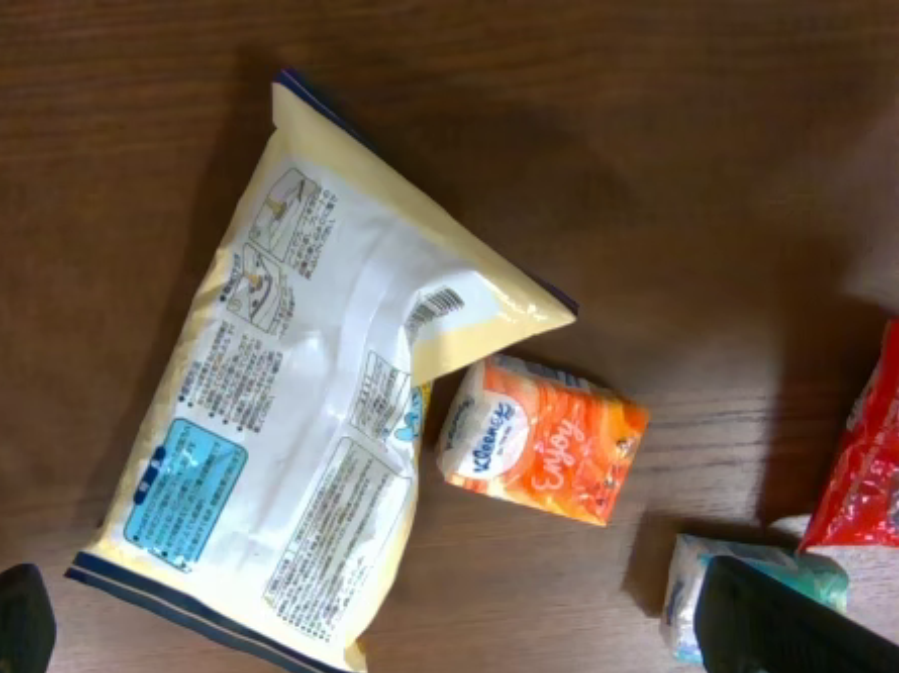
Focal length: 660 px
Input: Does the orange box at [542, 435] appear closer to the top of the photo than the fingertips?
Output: Yes
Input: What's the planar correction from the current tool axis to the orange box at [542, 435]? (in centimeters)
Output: Right by 6.6 cm, down by 6.9 cm
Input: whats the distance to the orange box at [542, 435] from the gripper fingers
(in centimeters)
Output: About 18.1 cm
